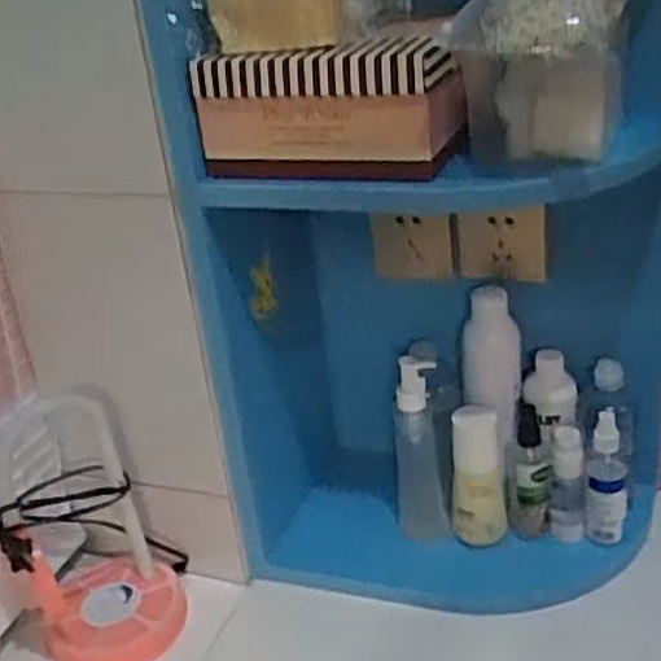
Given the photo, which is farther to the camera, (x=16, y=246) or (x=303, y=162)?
(x=16, y=246)

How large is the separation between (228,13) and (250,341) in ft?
1.00

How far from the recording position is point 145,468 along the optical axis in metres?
0.87

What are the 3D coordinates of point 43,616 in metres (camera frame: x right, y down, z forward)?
(-0.255, 0.254, 0.819)

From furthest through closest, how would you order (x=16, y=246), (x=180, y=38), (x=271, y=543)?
(x=271, y=543), (x=16, y=246), (x=180, y=38)

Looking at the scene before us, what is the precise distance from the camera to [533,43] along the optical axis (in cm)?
57.2

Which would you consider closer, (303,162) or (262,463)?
(303,162)

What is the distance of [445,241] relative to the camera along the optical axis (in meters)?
0.88

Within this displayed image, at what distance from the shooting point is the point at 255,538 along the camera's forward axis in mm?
897

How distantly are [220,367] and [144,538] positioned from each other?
186mm

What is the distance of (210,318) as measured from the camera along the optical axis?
2.707ft

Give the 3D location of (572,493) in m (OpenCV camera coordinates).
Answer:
(0.229, 0.154, 0.854)

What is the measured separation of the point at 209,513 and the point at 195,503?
0.02 meters

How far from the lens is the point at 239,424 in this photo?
0.88 meters

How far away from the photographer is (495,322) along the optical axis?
0.85m

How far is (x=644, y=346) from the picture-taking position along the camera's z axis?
838 mm

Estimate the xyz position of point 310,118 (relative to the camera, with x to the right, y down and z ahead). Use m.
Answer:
(-0.015, -0.157, 0.665)

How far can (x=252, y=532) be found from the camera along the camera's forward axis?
897 millimetres

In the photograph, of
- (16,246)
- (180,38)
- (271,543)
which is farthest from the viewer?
(271,543)

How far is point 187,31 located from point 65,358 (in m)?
0.32

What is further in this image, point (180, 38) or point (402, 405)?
point (402, 405)

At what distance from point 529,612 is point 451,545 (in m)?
0.10

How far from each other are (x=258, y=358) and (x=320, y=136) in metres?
0.26
